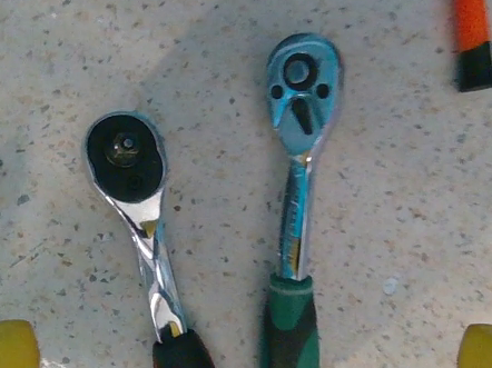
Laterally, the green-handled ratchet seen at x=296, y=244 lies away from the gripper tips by 0.02 m right.
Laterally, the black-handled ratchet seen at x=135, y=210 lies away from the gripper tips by 0.04 m left.
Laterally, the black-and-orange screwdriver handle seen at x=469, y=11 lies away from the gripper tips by 0.09 m right.
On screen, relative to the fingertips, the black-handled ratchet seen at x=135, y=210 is higher.
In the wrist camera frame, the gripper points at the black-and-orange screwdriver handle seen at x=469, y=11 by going up.
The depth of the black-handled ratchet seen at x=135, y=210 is 0.14 m.
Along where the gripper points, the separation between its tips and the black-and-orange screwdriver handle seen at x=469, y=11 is 0.12 m.
